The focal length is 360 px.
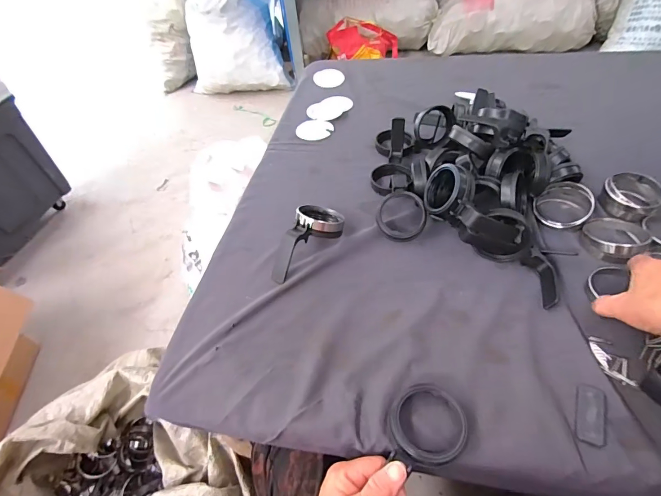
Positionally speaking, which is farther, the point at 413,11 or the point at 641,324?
the point at 413,11

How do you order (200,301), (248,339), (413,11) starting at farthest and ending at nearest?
(413,11) > (200,301) > (248,339)

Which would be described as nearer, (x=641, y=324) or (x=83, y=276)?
(x=641, y=324)

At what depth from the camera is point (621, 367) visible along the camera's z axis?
362mm

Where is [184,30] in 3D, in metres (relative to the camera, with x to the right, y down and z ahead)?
(-0.800, -1.190, 1.944)

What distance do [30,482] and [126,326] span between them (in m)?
0.46

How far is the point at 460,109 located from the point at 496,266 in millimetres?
306

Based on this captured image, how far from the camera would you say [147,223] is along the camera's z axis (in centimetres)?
133.5

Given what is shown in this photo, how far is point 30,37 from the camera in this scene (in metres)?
1.33

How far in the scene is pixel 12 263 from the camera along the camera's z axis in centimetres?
121.8

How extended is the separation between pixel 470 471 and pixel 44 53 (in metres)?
1.88

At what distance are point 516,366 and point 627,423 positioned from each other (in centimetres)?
9.8

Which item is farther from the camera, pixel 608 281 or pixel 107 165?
pixel 107 165

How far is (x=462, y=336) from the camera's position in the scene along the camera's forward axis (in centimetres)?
39.9

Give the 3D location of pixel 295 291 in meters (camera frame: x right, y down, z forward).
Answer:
(-0.045, 0.057, 0.464)

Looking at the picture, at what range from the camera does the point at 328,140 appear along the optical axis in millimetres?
712

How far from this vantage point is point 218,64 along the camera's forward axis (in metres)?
1.90

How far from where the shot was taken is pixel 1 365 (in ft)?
2.41

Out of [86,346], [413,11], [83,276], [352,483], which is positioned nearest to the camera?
[352,483]

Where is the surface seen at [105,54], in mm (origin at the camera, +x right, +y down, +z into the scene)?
(-1091, -938, 1725)

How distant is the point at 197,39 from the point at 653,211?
211.1cm

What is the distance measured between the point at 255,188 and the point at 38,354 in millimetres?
851

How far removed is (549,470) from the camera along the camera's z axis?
313mm
